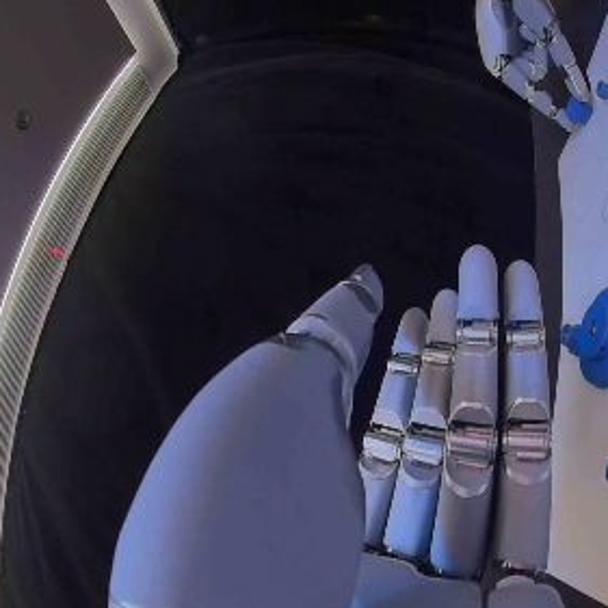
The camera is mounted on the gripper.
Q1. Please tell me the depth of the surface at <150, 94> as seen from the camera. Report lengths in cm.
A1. 126.3 cm

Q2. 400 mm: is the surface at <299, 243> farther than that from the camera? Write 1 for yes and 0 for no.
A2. 1

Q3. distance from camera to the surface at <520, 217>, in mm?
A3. 601 mm

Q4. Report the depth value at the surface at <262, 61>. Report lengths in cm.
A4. 101.5 cm

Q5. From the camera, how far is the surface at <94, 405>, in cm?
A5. 78.3 cm

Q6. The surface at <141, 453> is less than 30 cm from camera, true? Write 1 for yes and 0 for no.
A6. 0

